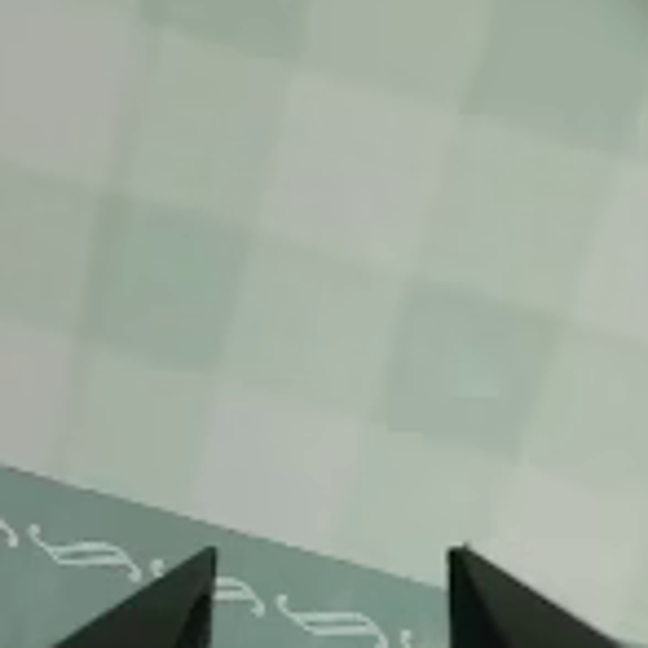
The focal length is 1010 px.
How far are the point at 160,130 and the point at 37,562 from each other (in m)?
0.127

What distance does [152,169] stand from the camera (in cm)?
25.4

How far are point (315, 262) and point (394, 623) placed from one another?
0.105m

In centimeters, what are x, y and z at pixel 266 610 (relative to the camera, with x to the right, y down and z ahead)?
(-1.6, 8.1, 28.2)

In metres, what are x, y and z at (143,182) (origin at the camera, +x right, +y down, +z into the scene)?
(-0.045, -0.035, 0.255)

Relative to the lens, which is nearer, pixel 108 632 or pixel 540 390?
pixel 108 632

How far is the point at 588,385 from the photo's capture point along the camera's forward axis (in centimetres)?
25.9

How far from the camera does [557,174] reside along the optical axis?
0.247 m

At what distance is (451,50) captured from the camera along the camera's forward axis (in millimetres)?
241

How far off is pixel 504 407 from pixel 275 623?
9.0 cm

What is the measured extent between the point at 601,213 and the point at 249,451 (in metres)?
0.110

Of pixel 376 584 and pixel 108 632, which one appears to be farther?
pixel 376 584

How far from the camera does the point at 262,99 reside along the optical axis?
248mm

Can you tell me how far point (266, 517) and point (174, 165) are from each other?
98mm

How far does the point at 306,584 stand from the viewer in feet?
0.917

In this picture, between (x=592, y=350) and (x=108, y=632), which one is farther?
(x=592, y=350)

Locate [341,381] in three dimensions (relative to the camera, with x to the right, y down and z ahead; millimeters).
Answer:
(5, 15, 264)

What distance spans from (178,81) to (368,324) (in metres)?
0.076

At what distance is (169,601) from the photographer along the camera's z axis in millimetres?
163

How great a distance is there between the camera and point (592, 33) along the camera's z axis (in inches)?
9.36

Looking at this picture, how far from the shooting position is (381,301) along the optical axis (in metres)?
0.258
